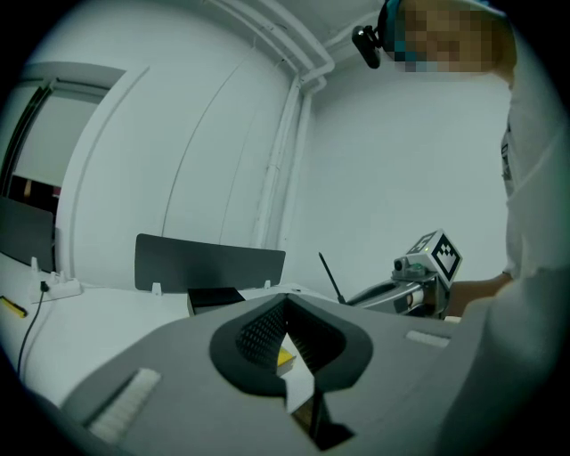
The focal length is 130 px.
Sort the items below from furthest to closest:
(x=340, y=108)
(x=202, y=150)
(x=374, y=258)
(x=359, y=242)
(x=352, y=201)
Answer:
1. (x=340, y=108)
2. (x=352, y=201)
3. (x=359, y=242)
4. (x=374, y=258)
5. (x=202, y=150)

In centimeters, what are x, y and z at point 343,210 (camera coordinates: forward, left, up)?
(93.6, -42.4, 12.1)

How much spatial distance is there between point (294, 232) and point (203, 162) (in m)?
0.813

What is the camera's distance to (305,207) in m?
1.164

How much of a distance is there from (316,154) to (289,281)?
1211mm

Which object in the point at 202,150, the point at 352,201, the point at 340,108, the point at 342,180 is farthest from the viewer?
the point at 340,108

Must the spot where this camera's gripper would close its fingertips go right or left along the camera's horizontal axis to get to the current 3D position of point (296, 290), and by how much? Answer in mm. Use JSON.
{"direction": "right", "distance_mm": 65}

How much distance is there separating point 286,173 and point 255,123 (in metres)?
0.443

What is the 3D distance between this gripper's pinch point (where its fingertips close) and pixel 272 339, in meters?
0.045

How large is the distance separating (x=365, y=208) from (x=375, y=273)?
430 mm

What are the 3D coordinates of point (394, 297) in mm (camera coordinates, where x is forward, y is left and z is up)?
(130, -137, -89)

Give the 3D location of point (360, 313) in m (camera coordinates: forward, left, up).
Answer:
(0.061, -0.041, -0.047)

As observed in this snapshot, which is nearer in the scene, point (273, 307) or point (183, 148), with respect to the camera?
point (273, 307)

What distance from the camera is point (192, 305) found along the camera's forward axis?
346 mm

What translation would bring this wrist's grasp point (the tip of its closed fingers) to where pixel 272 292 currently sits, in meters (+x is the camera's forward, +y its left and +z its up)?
(0.649, 0.083, -0.341)

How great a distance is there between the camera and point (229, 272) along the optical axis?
63.7 cm

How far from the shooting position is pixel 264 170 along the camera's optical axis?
89.9 cm

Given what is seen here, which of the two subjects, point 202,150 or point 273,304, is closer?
point 273,304

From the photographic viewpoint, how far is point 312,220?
1.096 m

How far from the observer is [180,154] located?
1.728 ft

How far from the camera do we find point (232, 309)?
72 mm

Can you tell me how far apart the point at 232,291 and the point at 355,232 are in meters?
0.812

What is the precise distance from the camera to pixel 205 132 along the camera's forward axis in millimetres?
593

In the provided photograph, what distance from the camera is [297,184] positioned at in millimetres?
1020

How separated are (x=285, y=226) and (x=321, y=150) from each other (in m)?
0.849

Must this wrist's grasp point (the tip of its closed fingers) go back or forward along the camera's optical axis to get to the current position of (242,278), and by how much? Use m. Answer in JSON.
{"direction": "forward", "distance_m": 0.583}

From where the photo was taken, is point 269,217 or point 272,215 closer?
point 269,217
